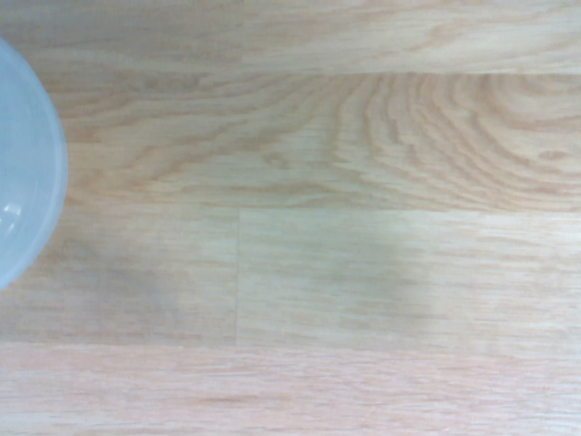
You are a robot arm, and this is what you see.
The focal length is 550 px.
Q: The surface at (239,294) is how far from the camera? Measure in metres.
A: 0.205 m
Q: Quick one: depth of the surface at (329,200)? Measure in metres.
A: 0.205 m
Q: Checking: how far is the surface at (69,348) from my camera right now? Measure in metres.
A: 0.206 m
Q: Taking 0.4 m as the threshold, is the surface at (278,85) beyond it from the camera? Write 1 for yes and 0 for no.
A: 0
Q: How far away from the viewer does the surface at (507,97) sit? Measure in metres.
A: 0.205 m
